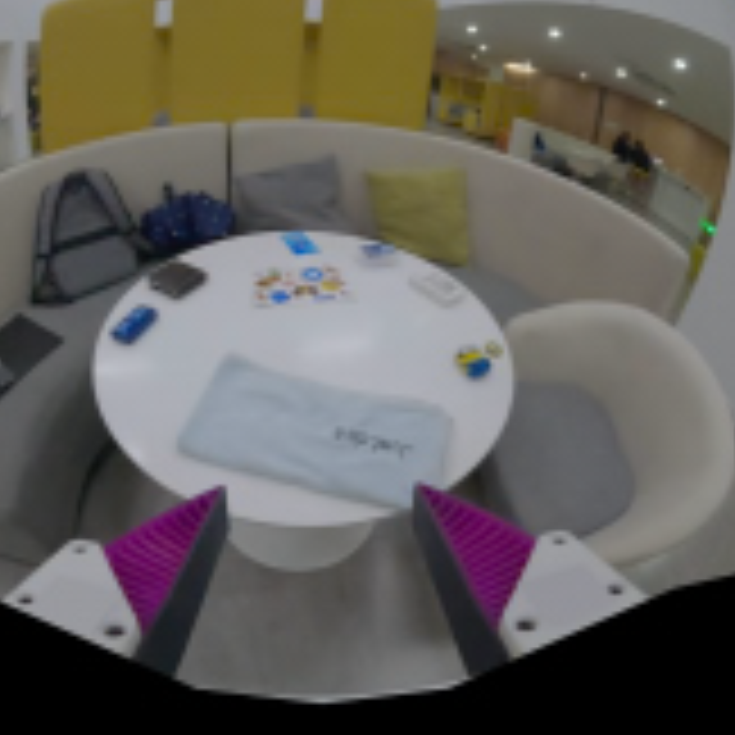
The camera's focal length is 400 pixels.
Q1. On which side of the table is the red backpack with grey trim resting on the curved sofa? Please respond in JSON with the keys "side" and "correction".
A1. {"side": "left", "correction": "The backpack on the sofa is grey with dark trim, not red."}

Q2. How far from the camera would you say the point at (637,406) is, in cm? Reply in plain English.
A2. Looks like 89.4 cm.

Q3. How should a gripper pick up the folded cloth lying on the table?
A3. It should pinch the cloth gently through all its layers at an edge and lift slowly so that it does not unfold.

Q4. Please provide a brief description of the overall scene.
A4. The photo shows an indoor lounge area in which a curved, light-coloured sofa surrounds a white table, with a rounded chair on the right. A folded cloth and several small items lie on the tabletop, while bags and cushions rest on the sofa. Two gripper fingers with ridged magenta inner surfaces extend into the foreground.

